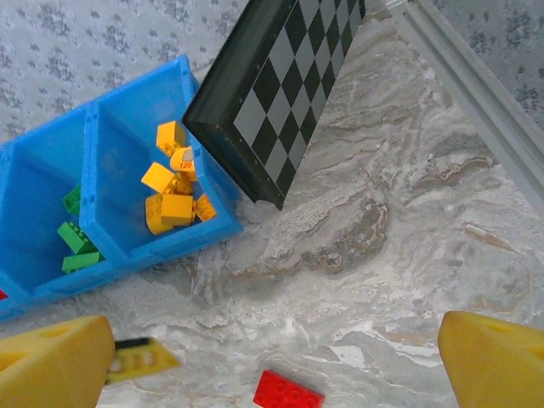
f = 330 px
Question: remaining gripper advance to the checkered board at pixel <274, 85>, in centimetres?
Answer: It's 29.2 centimetres.

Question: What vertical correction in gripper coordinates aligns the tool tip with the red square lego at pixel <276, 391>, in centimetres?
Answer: In the end effector's frame, the vertical correction needed to align with the red square lego at pixel <276, 391> is 23.5 centimetres down.

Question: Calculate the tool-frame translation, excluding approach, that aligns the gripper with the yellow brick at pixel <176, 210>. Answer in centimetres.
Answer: Aligning the claw with the yellow brick at pixel <176, 210> in the tool frame takes 12.6 centimetres to the left and 12.0 centimetres down.

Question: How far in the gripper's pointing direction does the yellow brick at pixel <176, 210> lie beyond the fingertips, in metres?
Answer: Looks like 0.319 metres.

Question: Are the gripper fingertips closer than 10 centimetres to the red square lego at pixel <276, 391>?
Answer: no

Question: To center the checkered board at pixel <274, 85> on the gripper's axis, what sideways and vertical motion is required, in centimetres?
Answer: You'd move 0.2 centimetres to the right and 3.7 centimetres up.

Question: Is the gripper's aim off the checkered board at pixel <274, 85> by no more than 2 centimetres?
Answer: no

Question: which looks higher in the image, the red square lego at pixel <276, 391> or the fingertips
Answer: In the image, the fingertips appear higher than the red square lego at pixel <276, 391>.

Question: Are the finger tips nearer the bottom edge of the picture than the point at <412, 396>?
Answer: No.

